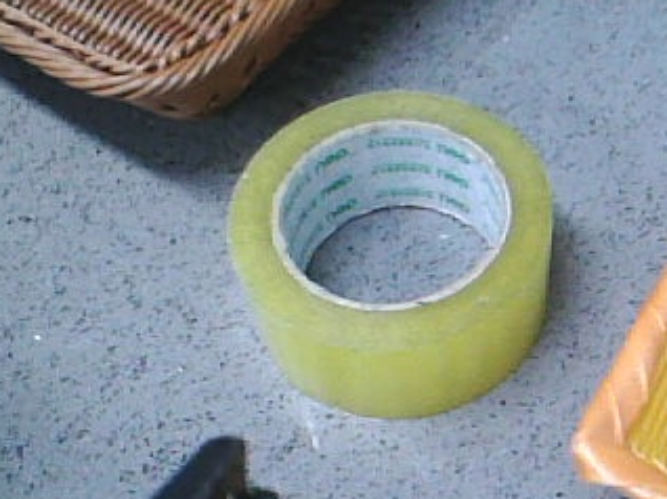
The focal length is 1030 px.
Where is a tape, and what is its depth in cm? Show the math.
Location: (359, 156)
Endpoints: (390, 93), (390, 416)
Span in the image = 416 - 93 = 323 px
True span: about 11.8 cm
Distance = focal length * true span / span in the image = 1030 * 11.8 / 323 = 37.6 cm
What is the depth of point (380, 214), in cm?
41.3
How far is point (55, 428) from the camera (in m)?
0.36
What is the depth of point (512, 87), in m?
0.45
